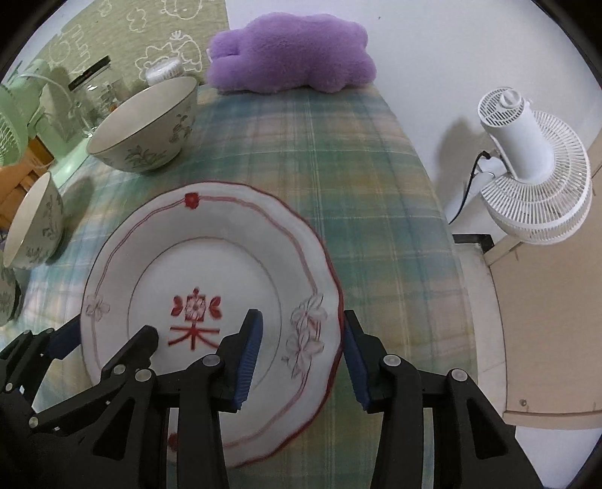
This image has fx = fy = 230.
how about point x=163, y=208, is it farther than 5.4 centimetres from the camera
Yes

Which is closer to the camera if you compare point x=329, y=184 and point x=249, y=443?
Point x=249, y=443

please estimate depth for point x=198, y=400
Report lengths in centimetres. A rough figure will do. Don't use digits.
Five centimetres

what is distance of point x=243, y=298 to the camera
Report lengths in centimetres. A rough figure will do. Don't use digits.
Thirteen centimetres

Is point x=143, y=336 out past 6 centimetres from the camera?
Yes

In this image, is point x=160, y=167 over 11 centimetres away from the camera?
Yes

